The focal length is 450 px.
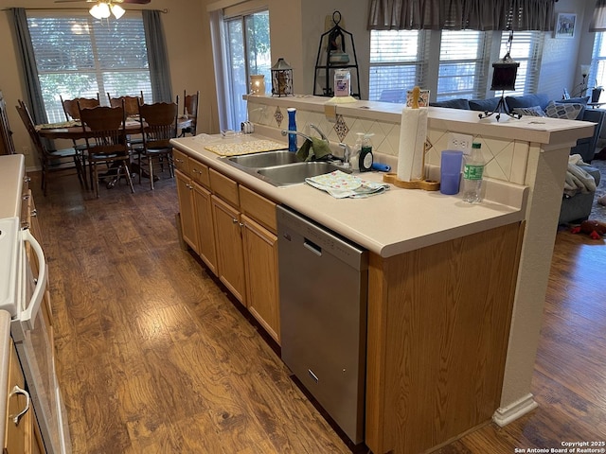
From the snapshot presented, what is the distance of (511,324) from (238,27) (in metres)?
5.93

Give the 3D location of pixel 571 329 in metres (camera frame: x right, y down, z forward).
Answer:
(1.41, 0.54, 2.38)

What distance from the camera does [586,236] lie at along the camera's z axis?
11.9ft

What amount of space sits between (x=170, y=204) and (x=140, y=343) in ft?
8.50

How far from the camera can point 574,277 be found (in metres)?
2.95

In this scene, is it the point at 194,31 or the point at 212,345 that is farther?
the point at 194,31

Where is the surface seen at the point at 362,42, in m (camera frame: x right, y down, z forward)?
(0.69, -2.15, 5.28)

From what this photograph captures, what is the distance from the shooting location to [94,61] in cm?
660

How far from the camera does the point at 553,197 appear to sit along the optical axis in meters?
1.57

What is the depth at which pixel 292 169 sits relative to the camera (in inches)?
95.7

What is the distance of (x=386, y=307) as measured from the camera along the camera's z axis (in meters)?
1.38

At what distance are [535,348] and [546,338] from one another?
24.8 inches

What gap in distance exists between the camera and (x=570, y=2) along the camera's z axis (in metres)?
7.00

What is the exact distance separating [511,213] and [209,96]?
21.7 ft

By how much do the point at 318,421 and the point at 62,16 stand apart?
666 centimetres

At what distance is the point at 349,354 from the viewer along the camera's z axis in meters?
1.54

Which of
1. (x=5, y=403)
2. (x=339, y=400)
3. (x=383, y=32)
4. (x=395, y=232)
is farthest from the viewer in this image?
(x=383, y=32)

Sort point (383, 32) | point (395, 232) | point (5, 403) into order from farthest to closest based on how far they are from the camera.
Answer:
point (383, 32) → point (395, 232) → point (5, 403)

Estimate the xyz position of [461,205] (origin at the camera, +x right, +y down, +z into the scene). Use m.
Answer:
(0.57, -0.08, 1.62)

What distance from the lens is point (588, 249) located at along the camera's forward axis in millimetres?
3391

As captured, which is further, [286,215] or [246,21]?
[246,21]

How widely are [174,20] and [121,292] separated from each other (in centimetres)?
539
